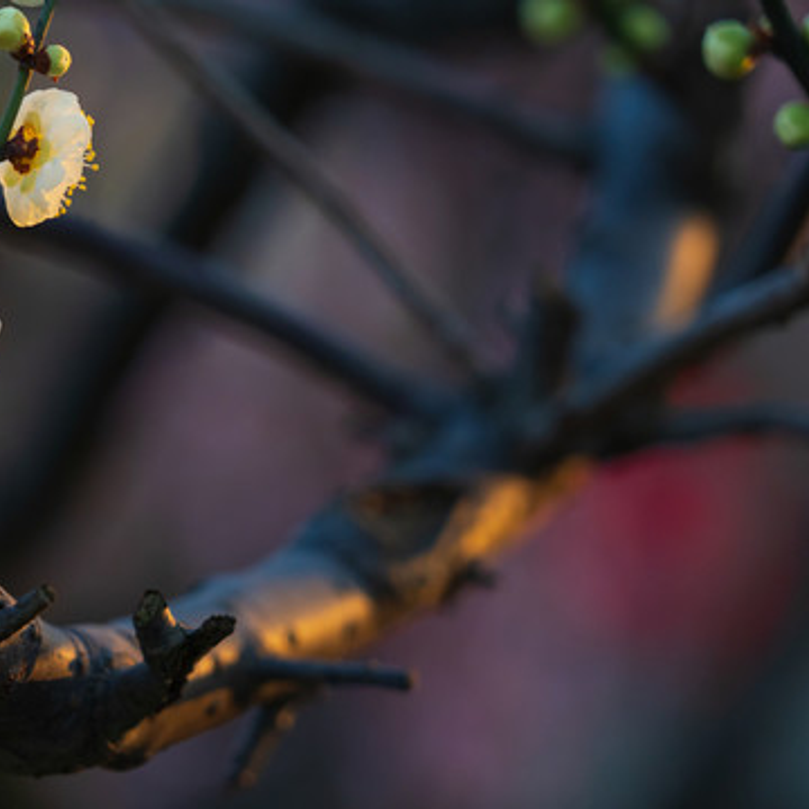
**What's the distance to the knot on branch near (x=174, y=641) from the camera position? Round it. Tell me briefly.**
The knot on branch near (x=174, y=641) sits about 33 centimetres away.

